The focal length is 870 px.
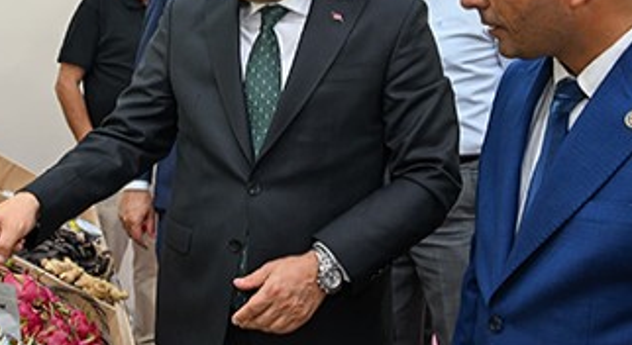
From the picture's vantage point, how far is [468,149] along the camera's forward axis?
2.89 m

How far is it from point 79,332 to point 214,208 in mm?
476

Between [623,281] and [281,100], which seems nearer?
[623,281]

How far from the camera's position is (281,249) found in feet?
5.61

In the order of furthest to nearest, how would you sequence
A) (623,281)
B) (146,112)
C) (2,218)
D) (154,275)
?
(154,275), (146,112), (2,218), (623,281)

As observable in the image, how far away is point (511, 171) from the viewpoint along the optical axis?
1443 millimetres

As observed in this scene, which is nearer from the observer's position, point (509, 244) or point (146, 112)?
point (509, 244)

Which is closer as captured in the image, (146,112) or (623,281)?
(623,281)

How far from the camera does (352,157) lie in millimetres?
1737

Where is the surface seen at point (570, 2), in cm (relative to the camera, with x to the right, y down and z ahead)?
(35, -24, 127)

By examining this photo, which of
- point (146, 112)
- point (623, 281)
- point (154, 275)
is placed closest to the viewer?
point (623, 281)

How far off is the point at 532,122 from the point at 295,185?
47cm

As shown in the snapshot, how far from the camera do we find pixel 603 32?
129cm

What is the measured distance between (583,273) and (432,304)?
1683mm

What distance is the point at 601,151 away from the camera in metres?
1.25

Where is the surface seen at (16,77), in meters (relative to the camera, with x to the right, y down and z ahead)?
(-1.68, -0.53, 4.73)

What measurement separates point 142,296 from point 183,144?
2495 millimetres

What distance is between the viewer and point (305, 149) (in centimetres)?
170

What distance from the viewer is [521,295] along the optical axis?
1.33 meters

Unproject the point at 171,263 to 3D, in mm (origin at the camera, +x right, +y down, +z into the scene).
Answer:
(-302, 191, 1815)

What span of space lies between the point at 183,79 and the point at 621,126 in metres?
0.89

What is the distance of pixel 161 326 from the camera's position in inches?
73.0

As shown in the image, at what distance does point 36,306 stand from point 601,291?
4.01 feet
